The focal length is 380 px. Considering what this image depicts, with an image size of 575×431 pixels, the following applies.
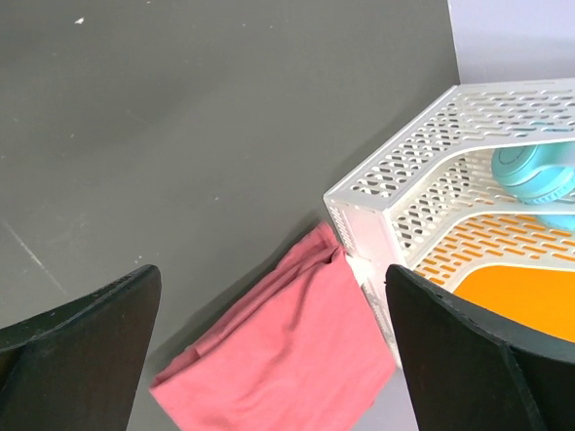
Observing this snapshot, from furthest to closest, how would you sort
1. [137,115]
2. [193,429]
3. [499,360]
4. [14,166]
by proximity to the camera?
[193,429]
[137,115]
[14,166]
[499,360]

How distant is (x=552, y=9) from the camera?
1.319ft

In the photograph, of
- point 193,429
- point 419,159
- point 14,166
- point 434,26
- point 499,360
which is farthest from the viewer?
point 434,26

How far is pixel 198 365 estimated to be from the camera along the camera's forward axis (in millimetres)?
325

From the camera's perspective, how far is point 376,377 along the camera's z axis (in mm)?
464

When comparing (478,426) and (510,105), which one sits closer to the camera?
(478,426)

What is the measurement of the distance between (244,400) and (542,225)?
1.354ft

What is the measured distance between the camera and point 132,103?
291mm

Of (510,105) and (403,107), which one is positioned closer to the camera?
(510,105)

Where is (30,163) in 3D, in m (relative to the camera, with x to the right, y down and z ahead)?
(-0.179, -0.036, 0.262)

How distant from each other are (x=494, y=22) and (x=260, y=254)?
0.382m

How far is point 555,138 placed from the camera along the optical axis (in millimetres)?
341

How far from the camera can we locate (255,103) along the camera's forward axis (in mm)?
352

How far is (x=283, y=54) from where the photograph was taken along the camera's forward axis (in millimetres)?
357

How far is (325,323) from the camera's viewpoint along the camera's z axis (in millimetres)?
386

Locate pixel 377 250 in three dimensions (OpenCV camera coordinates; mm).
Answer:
(95, 37, 405)

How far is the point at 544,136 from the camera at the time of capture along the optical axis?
351 mm

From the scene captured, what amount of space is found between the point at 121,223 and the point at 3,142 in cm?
9.6

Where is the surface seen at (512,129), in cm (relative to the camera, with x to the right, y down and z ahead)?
(22.6, -8.7, 38.6)

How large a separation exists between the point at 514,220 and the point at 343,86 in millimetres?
294

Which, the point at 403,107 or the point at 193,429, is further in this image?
the point at 403,107

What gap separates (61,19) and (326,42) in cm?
23.3

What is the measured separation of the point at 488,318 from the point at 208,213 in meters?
0.283
